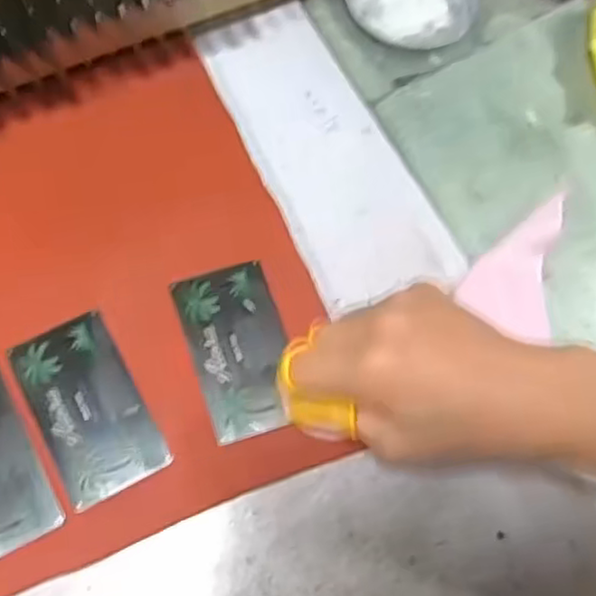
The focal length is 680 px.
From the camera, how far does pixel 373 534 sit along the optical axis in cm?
31.9

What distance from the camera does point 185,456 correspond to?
1.031 feet

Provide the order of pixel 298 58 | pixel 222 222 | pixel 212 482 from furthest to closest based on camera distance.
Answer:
pixel 298 58
pixel 222 222
pixel 212 482

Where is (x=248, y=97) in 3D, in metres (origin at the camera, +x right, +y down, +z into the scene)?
(-0.030, -0.117, 0.401)

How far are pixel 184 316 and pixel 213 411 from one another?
0.166ft

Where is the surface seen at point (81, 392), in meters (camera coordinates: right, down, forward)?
(-0.104, 0.045, 0.319)

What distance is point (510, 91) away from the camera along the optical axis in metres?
0.431

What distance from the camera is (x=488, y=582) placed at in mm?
315

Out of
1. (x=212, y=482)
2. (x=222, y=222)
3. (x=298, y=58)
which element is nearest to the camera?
(x=212, y=482)

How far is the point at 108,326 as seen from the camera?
33.3 cm

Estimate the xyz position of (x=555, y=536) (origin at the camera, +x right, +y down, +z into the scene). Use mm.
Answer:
(121, 113, 325)

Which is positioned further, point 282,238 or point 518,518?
point 282,238

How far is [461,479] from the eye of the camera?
332 millimetres

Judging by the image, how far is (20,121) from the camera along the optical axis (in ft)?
1.224

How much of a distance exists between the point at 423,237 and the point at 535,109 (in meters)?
0.117

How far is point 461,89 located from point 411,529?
26.3 centimetres

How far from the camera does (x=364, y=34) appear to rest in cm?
44.1

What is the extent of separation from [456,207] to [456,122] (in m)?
0.059

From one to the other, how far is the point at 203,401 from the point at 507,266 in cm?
17.4

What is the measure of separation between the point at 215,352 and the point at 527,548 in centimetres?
17.3

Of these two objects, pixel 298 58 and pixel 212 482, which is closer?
pixel 212 482

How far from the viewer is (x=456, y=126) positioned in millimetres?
416
